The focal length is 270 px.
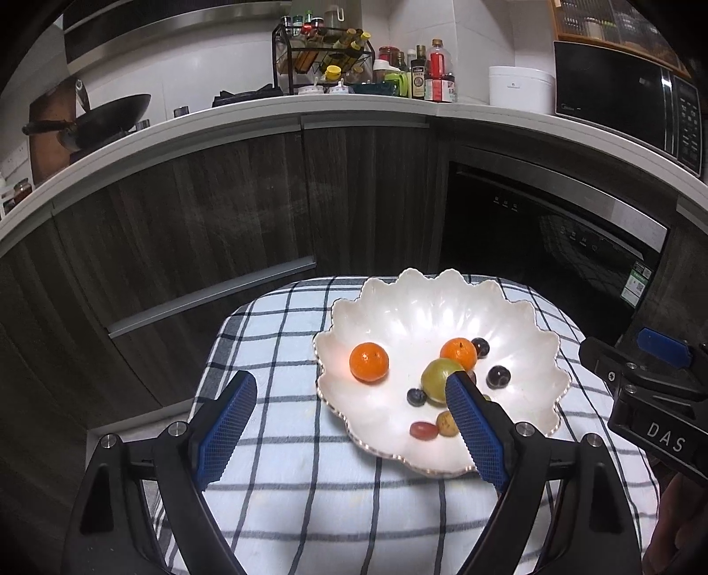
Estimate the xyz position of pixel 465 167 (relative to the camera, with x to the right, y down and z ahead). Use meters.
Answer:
(0.307, -0.354, 0.605)

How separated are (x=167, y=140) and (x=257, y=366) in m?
0.442

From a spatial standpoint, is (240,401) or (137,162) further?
(137,162)

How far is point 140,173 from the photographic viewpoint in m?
0.368

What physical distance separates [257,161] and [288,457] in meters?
0.523

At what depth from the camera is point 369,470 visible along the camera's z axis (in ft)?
0.745

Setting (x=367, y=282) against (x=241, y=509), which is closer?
(x=241, y=509)

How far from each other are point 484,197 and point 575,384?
0.502 metres

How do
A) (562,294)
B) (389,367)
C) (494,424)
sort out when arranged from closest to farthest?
(494,424), (389,367), (562,294)

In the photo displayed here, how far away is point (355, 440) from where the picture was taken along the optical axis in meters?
0.189

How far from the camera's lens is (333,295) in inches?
17.79

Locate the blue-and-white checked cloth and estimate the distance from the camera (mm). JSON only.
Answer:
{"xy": [274, 336], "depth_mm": 375}

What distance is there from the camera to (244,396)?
9.8 centimetres

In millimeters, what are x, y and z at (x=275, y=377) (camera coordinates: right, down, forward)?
(-92, 94, 320)

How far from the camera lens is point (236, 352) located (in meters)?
0.352

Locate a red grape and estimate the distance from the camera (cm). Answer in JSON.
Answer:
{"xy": [423, 430], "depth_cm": 23.7}

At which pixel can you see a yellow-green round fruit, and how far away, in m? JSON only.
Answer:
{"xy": [436, 376], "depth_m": 0.259}

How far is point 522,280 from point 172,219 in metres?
0.813

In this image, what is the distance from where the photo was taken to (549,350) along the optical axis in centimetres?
25.5

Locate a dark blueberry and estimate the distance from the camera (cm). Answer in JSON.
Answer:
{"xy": [416, 397], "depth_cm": 27.1}

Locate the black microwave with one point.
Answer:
(629,111)

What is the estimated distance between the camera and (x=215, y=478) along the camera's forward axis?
0.219ft
